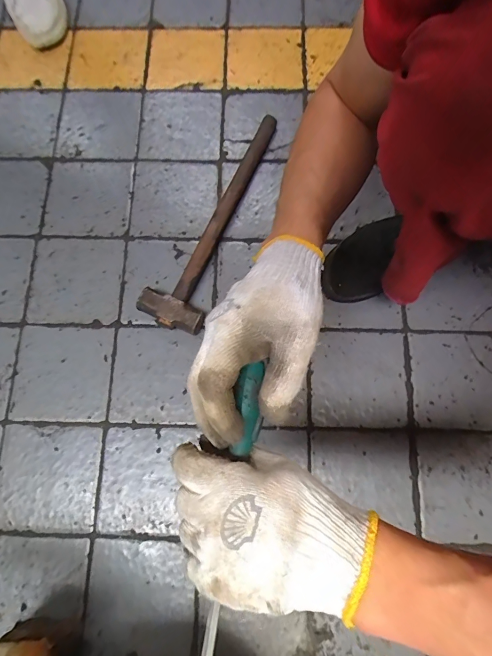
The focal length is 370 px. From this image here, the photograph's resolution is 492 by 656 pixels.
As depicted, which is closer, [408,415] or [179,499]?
[179,499]

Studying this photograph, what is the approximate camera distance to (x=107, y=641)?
485mm

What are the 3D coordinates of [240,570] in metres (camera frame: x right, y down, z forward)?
(-0.004, 0.160, 0.242)

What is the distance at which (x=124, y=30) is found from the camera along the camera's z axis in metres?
0.587

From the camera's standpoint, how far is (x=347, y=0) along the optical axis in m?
0.667

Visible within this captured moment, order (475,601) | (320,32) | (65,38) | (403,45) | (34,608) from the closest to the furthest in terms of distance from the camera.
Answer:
(475,601) < (403,45) < (34,608) < (65,38) < (320,32)

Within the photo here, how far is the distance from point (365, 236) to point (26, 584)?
69.1 centimetres

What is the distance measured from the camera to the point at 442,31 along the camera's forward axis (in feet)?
0.655

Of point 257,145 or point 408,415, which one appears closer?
point 408,415

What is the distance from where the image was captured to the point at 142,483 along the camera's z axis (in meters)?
0.528

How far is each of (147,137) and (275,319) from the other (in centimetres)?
50.1

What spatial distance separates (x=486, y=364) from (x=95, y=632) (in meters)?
0.668

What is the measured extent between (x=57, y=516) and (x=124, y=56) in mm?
714

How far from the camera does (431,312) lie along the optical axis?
581 mm

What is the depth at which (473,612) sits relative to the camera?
20.2 centimetres

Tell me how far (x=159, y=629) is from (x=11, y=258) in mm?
581

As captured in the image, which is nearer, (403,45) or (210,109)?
(403,45)

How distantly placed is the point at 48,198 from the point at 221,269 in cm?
30.2

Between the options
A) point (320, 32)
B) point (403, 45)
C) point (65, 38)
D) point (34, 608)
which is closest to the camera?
point (403, 45)

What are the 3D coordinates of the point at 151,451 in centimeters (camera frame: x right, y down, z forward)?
(-14.0, 18.1, 54.1)

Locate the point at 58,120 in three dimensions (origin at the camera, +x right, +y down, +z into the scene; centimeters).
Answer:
(-30.0, -33.1, 58.7)

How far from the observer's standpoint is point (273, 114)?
2.052ft

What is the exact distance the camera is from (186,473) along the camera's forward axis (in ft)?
0.899
